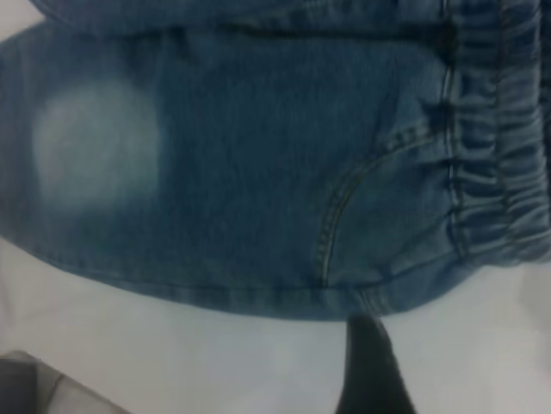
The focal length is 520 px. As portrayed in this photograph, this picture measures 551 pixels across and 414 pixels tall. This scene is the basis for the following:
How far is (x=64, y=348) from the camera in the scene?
45.1 centimetres

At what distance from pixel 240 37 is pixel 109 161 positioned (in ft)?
0.487

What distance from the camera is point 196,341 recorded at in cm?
36.8

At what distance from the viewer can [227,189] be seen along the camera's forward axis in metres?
0.346

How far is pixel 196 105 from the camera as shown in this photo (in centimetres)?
35.8

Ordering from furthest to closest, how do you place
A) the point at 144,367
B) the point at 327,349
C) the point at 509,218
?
the point at 144,367, the point at 327,349, the point at 509,218

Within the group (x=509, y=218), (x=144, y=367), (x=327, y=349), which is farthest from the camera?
(x=144, y=367)

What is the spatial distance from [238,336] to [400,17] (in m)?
0.217

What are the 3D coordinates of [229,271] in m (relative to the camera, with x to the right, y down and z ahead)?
(-0.027, 0.039, 0.343)

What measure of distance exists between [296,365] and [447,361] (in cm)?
9.2

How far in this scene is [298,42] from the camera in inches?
12.00

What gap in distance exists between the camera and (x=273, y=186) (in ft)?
1.072

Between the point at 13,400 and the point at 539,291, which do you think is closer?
the point at 539,291

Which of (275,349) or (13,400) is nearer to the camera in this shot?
(275,349)

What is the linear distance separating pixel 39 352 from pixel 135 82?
25.8cm

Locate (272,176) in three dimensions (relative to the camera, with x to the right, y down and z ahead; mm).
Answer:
(1, -22, 328)

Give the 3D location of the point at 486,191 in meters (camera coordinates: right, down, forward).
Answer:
(0.103, -0.010, 0.251)

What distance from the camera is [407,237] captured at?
0.275 m

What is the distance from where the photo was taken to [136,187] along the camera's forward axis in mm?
388

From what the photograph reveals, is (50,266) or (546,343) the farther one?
(50,266)

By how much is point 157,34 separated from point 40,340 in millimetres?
286

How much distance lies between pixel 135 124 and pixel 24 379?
25.5 centimetres

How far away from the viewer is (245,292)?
33.7 cm
